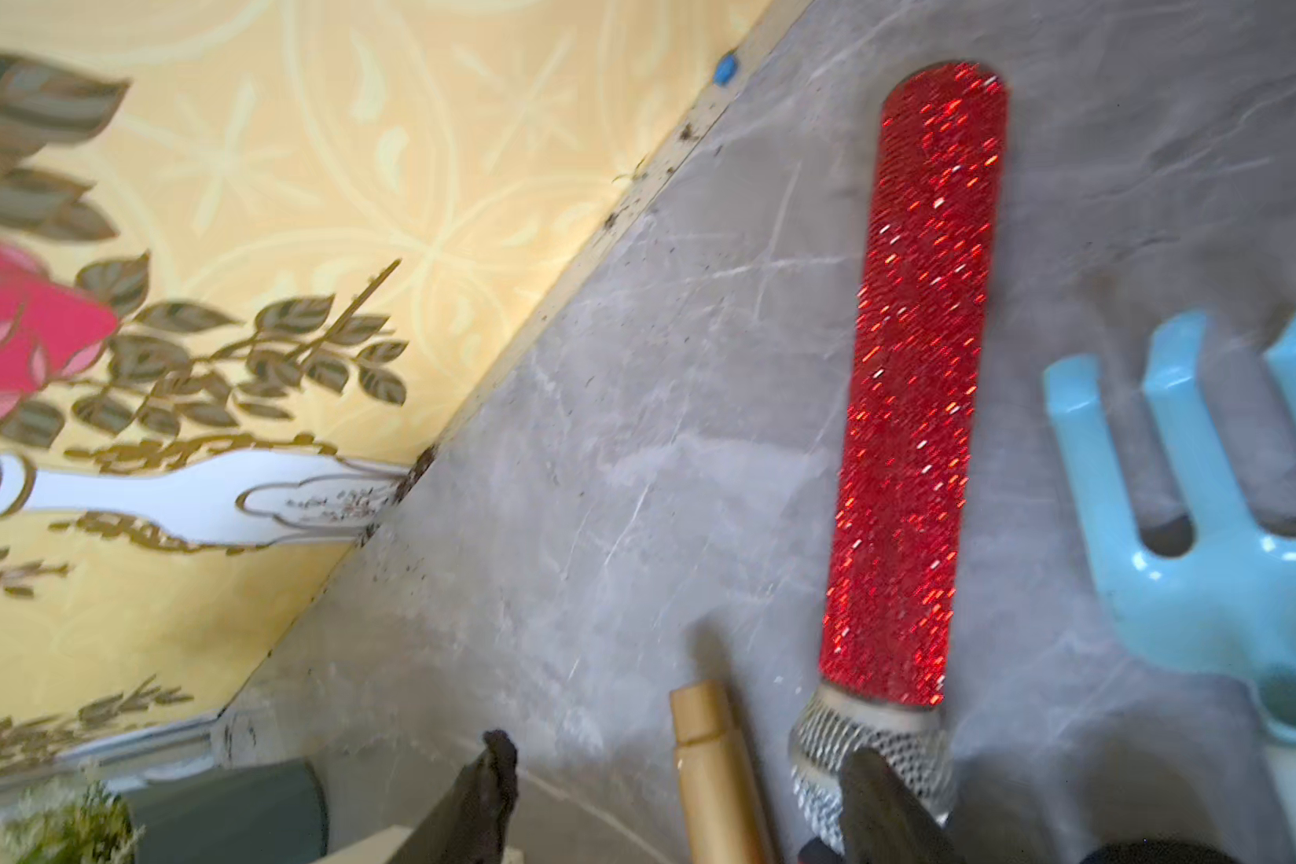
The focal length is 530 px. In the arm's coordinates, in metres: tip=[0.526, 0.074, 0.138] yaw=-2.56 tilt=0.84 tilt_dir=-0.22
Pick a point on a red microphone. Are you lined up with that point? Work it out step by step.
Red microphone: at (917, 391)
Where the gripper would land if it went straight down: (844, 671)
Offset right in the picture ~ 0.024 m
Offset up in the picture ~ 0.081 m
Picture right, in the arm's axes = (cos(yaw), sin(yaw)) = (cos(-2.56), sin(-2.56)) = (-0.836, -0.549)
Picture up, in the arm's axes = (-sin(yaw), cos(yaw)) = (0.549, -0.836)
Move = offset right * picture right + offset up * picture up = 0.024 * (-0.836, -0.549) + 0.081 * (0.549, -0.836) = (0.024, -0.081) m
New position = tip + move = (0.526, 0.074) + (0.024, -0.081) = (0.550, -0.007) m
Length of the move = sqrt(0.024**2 + (-0.081)**2) = 0.084 m
Lined up (within 0.02 m)? 0.084 >= 0.02, so no
